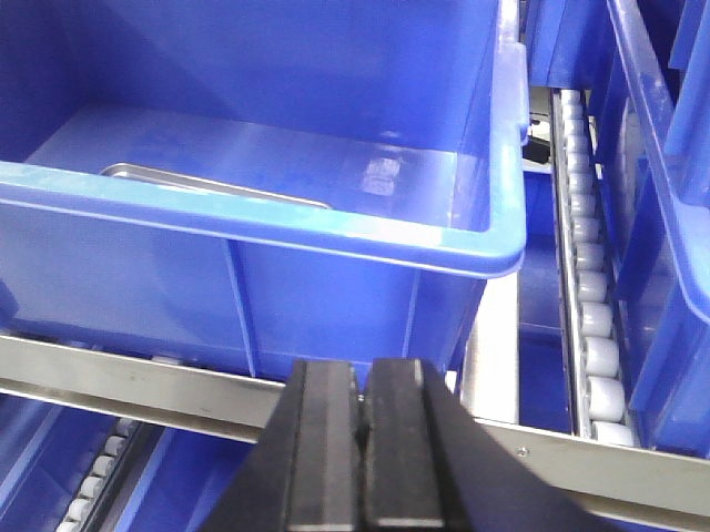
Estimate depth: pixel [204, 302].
336 mm.
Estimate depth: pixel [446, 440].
84 mm.
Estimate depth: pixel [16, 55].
527 mm.
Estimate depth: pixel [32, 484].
748 mm.
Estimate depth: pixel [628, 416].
382 mm.
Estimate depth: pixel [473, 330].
406 mm.
